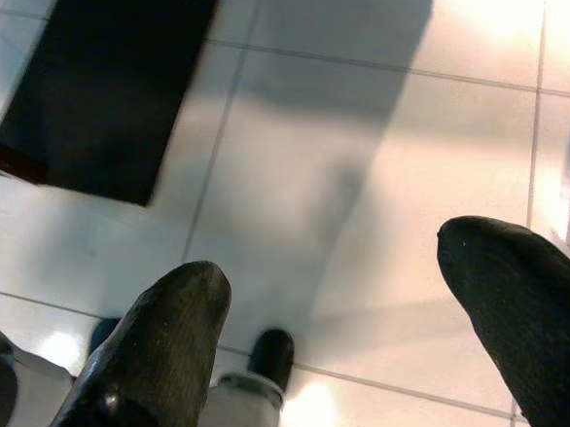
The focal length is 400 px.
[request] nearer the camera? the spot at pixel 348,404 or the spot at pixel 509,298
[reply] The spot at pixel 509,298
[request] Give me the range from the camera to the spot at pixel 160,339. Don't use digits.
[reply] Three inches
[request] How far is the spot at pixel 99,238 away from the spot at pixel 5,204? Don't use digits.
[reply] Eight inches
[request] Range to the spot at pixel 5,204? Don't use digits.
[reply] Twenty-eight inches
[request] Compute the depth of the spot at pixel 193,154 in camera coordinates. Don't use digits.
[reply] Twenty-eight inches
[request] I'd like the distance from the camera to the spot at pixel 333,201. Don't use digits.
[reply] Twenty-six inches
